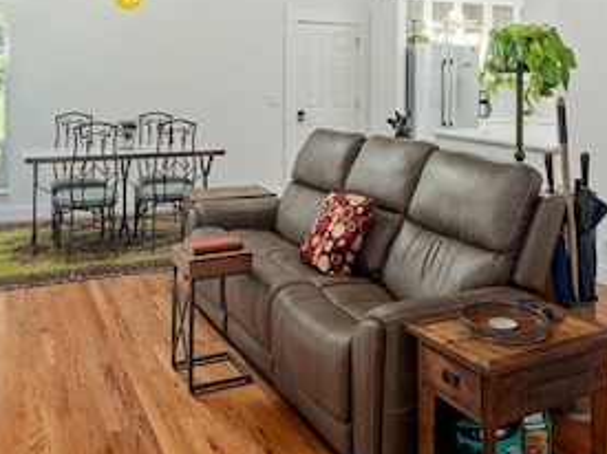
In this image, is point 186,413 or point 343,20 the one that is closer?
point 186,413

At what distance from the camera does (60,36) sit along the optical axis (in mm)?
6365

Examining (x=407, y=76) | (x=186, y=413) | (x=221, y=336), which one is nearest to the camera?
(x=186, y=413)

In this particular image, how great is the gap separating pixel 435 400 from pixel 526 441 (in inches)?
13.8

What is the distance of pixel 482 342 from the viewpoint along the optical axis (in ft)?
6.64

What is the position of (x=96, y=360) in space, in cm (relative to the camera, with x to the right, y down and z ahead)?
(-104, 64, 340)

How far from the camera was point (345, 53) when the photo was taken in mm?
7729

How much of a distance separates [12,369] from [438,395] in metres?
2.17

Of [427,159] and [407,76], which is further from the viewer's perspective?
[407,76]

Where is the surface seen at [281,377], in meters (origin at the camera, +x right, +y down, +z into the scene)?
(-0.09, 0.61, 2.88)

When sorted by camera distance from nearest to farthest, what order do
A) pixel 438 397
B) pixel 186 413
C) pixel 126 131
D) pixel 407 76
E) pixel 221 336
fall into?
pixel 438 397 < pixel 186 413 < pixel 221 336 < pixel 126 131 < pixel 407 76

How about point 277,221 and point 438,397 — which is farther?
point 277,221

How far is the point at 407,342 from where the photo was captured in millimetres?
2260

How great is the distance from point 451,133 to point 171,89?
325 centimetres

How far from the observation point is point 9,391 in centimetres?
308

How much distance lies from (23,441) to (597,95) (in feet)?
13.2

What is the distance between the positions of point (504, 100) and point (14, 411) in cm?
555

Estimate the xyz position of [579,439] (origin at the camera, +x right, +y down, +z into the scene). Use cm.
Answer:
(107, 80, 270)

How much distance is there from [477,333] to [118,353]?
2.08 m

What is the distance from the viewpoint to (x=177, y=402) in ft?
9.82

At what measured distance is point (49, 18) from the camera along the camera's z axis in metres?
6.28

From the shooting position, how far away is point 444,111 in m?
7.42

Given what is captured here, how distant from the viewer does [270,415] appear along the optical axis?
9.51 feet
